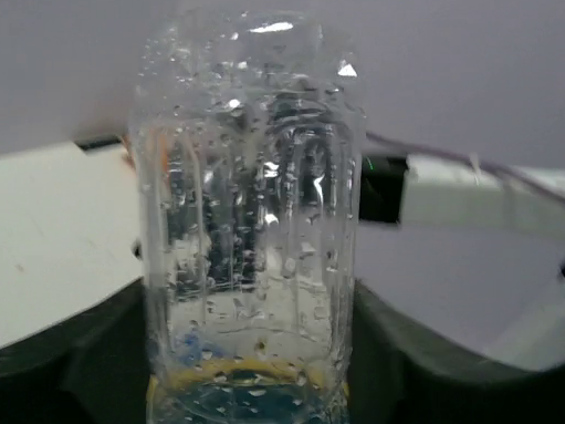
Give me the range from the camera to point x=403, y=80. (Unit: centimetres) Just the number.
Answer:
69.3
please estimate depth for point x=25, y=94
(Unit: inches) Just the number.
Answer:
26.7
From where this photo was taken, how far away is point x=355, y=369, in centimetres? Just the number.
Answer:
11.7
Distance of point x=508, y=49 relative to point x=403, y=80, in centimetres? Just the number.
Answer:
14.8
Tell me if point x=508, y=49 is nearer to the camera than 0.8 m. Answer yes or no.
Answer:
yes
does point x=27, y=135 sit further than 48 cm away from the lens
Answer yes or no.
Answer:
yes
